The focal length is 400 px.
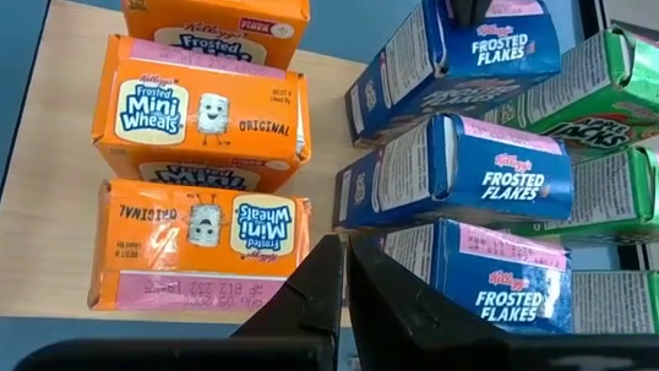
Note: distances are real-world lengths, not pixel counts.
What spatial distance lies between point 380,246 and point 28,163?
0.207m

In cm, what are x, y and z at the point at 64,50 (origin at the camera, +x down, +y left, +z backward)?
(-8.5, 16.7, -24.5)

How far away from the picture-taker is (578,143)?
286mm

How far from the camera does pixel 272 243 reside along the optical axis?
13.8 cm

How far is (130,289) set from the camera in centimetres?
12.2

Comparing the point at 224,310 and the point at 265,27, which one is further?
the point at 265,27

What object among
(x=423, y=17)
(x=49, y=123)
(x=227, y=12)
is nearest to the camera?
(x=227, y=12)

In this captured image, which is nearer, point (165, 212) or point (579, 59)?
point (165, 212)

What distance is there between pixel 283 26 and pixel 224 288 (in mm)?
107

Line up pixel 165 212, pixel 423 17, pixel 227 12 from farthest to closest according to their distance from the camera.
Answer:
pixel 423 17, pixel 227 12, pixel 165 212

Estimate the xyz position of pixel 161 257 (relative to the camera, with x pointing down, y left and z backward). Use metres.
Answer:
(0.023, 0.054, -0.126)

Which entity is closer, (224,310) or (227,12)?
(224,310)

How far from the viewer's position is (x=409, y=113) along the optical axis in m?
0.224

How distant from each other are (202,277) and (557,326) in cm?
14.6

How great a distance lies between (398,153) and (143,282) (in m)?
0.126

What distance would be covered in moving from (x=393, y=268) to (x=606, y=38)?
0.225m

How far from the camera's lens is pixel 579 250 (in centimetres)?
39.3

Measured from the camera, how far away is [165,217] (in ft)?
0.423

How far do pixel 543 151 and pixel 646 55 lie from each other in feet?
0.338

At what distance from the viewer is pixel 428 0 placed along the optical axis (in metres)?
0.200

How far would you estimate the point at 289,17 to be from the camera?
0.531ft

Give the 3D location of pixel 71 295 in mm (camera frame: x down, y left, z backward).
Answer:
(62, 145, -217)

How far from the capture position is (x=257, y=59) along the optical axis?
7.34 inches
